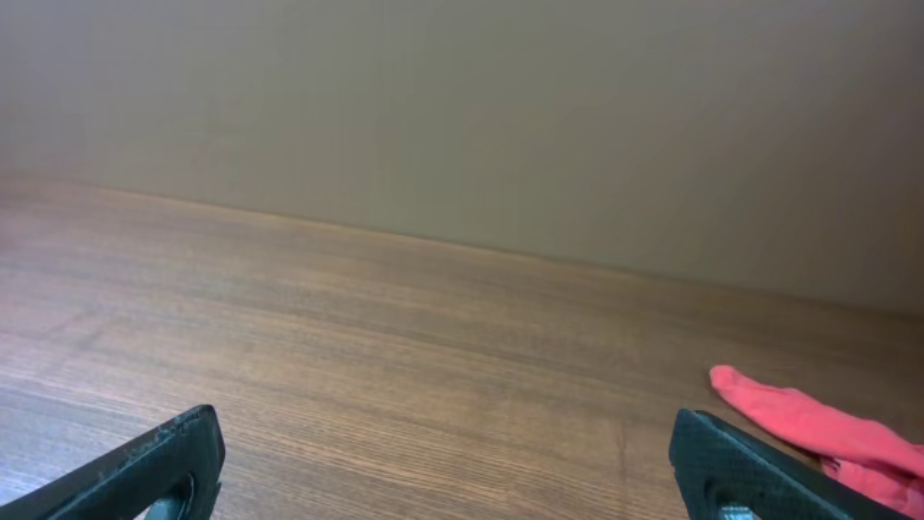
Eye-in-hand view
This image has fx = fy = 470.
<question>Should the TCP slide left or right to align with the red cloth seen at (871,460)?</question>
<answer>Right.</answer>
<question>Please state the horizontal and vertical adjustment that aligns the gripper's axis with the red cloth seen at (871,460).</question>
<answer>Right: 29.3 cm; down: 19.6 cm.</answer>
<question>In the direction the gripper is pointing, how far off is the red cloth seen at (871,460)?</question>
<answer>17.2 cm.</answer>
